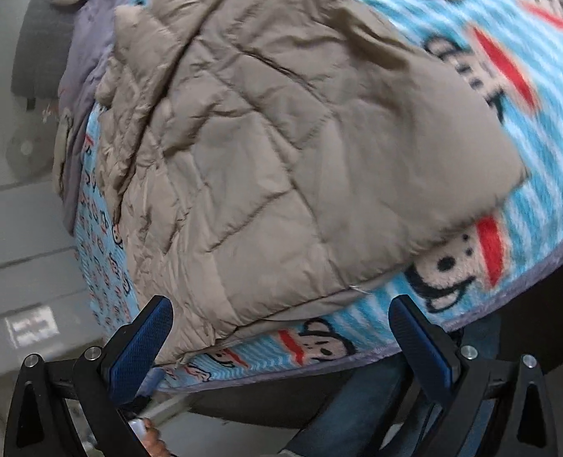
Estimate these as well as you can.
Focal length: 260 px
please estimate depth for point (196,118)
a: 35 centimeters
b: 23 centimeters
c: 15 centimeters
d: 9 centimeters
Answer: b
Calculate the distance from point (227,61) to point (125,186).
a: 52 centimeters
b: 30 centimeters
c: 17 centimeters
Answer: b
Which has the lower depth value, point (419,352) or point (227,61)?
a: point (419,352)
b: point (227,61)
Answer: a
which one is more distant point (89,232) or point (432,363)
a: point (432,363)
b: point (89,232)
Answer: b
What is the distance between the camera and point (286,70)?
a: 9 centimeters
b: 16 centimeters
c: 5 centimeters
Answer: b
